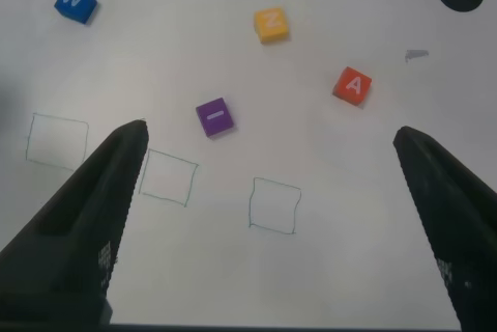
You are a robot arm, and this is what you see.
<question>If the robot kept only the left half of the image, would the orange-red block located at <354, 83> still be visible?</question>
<answer>no</answer>
<question>Suppose the picture is spun 180°: on which side of the purple block located at <213, 114> does the orange-red block located at <354, 83> land, right or left?</question>
<answer>left</answer>
<question>Reading the picture as a north-up map, is the yellow block located at <271, 26> further south than the orange-red block located at <354, 83>?</question>
<answer>no</answer>
